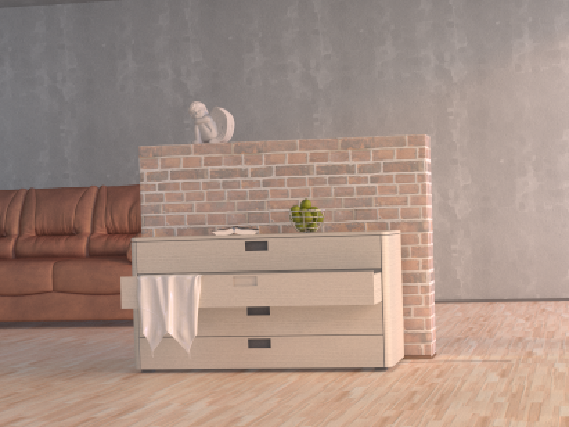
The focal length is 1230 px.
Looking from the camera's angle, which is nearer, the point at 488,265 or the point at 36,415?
the point at 36,415

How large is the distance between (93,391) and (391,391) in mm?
1232

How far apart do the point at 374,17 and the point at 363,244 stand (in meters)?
4.47

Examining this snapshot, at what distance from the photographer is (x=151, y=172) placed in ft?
19.9

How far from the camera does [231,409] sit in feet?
14.5

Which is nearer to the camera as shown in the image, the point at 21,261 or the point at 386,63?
the point at 21,261

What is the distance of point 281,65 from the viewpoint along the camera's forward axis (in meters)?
9.67

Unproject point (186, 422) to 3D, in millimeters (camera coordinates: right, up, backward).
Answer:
(-332, -708, -4186)

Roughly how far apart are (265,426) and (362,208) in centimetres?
197

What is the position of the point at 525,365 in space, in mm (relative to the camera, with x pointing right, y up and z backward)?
(1067, -671, -5377)

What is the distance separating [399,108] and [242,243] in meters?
4.22

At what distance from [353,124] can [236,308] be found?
14.0 ft

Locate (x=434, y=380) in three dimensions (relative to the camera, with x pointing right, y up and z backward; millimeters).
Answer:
(613, -684, -4994)

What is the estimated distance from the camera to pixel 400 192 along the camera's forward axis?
18.9ft

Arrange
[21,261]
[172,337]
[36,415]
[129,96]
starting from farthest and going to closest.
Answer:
1. [129,96]
2. [21,261]
3. [172,337]
4. [36,415]

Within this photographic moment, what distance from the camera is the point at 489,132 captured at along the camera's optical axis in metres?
9.29

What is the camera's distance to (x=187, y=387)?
199 inches

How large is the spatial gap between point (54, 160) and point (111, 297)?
2.31 m

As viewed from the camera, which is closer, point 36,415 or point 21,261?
point 36,415

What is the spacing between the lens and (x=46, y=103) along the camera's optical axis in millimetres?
10123

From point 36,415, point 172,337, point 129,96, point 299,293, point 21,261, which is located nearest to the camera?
point 36,415

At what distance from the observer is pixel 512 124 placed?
924cm

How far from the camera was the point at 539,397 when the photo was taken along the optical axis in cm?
444
